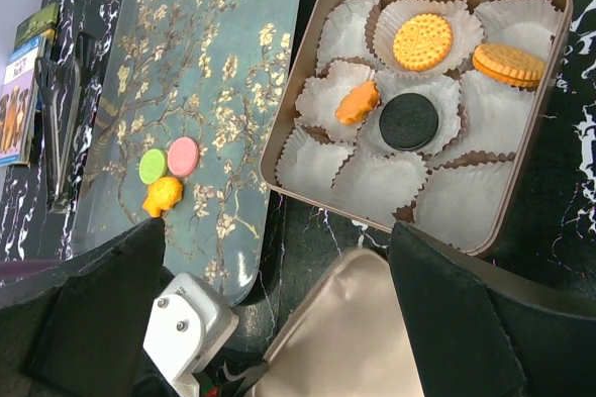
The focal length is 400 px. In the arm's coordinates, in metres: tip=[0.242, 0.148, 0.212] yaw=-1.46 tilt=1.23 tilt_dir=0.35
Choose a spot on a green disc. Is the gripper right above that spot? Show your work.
Green disc: at (153, 167)
Going straight down, the gripper lands at: (413, 262)
Offset right in the picture ≈ -0.283 m
Offset up in the picture ≈ 0.123 m
Picture right, in the arm's axes = (cos(yaw), sin(yaw)) = (cos(-1.46), sin(-1.46)) = (0.111, -0.994)
Picture up, in the arm's axes = (-sin(yaw), cos(yaw)) = (0.994, 0.111)
Move = offset right × picture right + offset up × picture up = -0.283 × (0.111, -0.994) + 0.123 × (0.994, 0.111) = (0.091, 0.295) m
Target = tip + move = (0.242, 0.148) + (0.091, 0.295) = (0.333, 0.443) m
Length of the move = √(0.091² + 0.295²) = 0.309 m
Lined up (within 0.02 m)? 0.309 ≥ 0.02, so no
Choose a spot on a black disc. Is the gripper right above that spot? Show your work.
Black disc: at (408, 123)
Going straight down, the gripper lands at: (413, 262)
Offset right in the picture ≈ 0.012 m
Offset up in the picture ≈ 0.107 m
Picture right, in the arm's axes = (cos(yaw), sin(yaw)) = (cos(-1.46), sin(-1.46)) = (0.111, -0.994)
Picture up, in the arm's axes = (-sin(yaw), cos(yaw)) = (0.994, 0.111)
Move = offset right × picture right + offset up × picture up = 0.012 × (0.111, -0.994) + 0.107 × (0.994, 0.111) = (0.108, 0.000) m
Target = tip + move = (0.242, 0.148) + (0.108, 0.000) = (0.350, 0.148) m
Length of the move = √(0.108² + 0.000²) = 0.108 m
Lined up (within 0.02 m)? 0.108 ≥ 0.02, so no
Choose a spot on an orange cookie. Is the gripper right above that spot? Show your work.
Orange cookie: at (424, 38)
Going straight down, the gripper lands at: (413, 262)
Offset right in the picture ≈ 0.033 m
Offset up in the picture ≈ 0.176 m
Picture right, in the arm's axes = (cos(yaw), sin(yaw)) = (cos(-1.46), sin(-1.46)) = (0.111, -0.994)
Picture up, in the arm's axes = (-sin(yaw), cos(yaw)) = (0.994, 0.111)
Move = offset right × picture right + offset up × picture up = 0.033 × (0.111, -0.994) + 0.176 × (0.994, 0.111) = (0.179, -0.013) m
Target = tip + move = (0.242, 0.148) + (0.179, -0.013) = (0.421, 0.135) m
Length of the move = √(0.179² + (-0.013)²) = 0.179 m
Lined up (within 0.02 m)? 0.179 ≥ 0.02, so no
